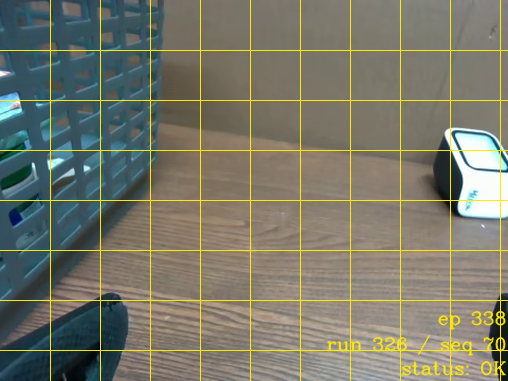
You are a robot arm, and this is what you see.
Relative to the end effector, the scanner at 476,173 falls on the right.
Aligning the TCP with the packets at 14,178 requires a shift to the left.
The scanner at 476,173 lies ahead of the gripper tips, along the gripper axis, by 356 millimeters.
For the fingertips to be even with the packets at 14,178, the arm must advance 126 millimeters.
